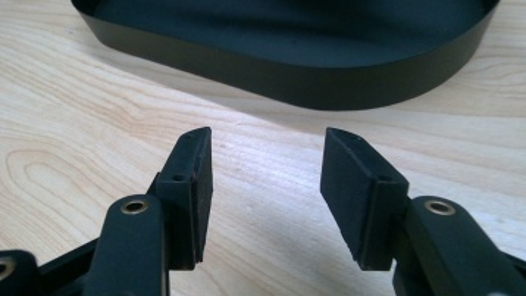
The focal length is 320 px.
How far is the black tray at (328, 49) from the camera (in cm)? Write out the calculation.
Real size ≈ 23.7 cm
Edge pixels: (97, 38), (481, 38)
Size in the image = 481 − 97 = 384 px
Depth = focal length × real size ÷ size in the image = 320 × 23.7 ÷ 384 = 19.8 cm
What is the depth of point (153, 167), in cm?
16.9
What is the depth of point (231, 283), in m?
0.128
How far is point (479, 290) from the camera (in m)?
0.048
